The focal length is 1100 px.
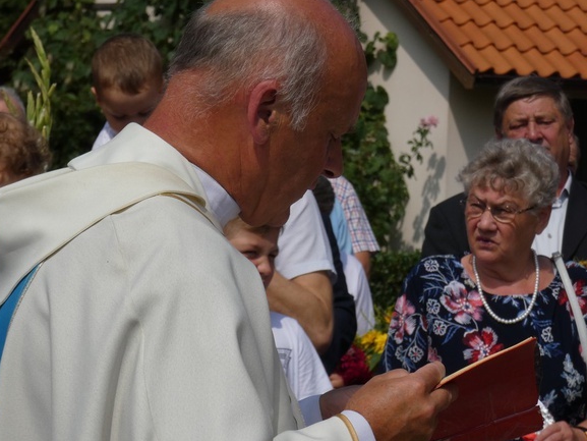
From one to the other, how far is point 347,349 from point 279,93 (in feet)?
9.06

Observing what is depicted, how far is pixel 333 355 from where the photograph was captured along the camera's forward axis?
14.7ft

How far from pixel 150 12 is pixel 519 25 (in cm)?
397

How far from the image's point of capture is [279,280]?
410cm

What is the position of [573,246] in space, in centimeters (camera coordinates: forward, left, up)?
(511, -130, -12)

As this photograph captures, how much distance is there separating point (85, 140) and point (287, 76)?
9.52m

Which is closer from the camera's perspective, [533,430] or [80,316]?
[80,316]

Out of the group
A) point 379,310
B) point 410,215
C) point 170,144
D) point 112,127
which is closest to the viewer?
point 170,144

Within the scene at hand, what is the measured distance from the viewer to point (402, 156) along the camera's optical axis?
1121cm

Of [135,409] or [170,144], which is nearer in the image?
[135,409]

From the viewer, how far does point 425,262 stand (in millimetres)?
4072

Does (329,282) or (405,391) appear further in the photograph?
(329,282)

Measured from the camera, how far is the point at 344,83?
7.08ft

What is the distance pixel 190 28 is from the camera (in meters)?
2.17

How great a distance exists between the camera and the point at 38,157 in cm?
441

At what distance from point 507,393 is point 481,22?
8.85m

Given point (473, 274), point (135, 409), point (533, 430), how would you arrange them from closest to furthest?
point (135, 409) → point (533, 430) → point (473, 274)

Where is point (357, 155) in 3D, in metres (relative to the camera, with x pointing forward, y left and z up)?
(11.31, -0.66, 0.67)

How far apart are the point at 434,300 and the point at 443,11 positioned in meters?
7.25

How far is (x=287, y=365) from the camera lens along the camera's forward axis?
3.77 m

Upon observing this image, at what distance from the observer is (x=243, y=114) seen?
2049mm

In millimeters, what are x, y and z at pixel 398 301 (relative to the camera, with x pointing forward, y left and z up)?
(4047, -386, -300)

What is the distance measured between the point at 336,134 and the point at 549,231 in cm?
326
